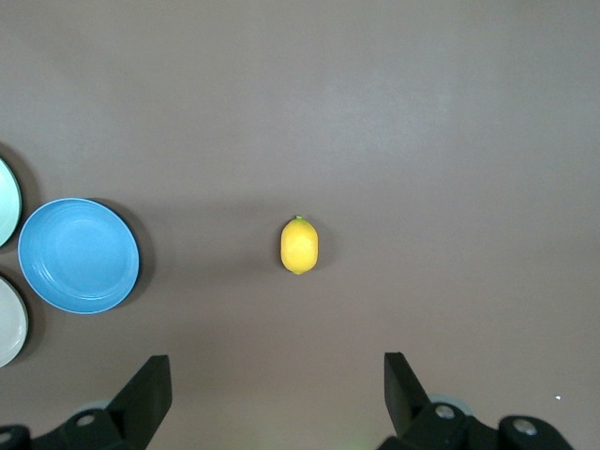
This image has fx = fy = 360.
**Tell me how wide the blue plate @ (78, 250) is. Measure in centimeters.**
19.5 centimeters

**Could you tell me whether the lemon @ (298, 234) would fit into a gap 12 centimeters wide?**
Yes

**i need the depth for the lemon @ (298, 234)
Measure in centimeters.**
55.4 centimeters

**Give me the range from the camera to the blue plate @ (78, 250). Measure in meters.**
0.603 meters

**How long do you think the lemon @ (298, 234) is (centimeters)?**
9.2 centimeters

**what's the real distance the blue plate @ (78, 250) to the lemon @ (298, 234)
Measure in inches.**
14.7 inches

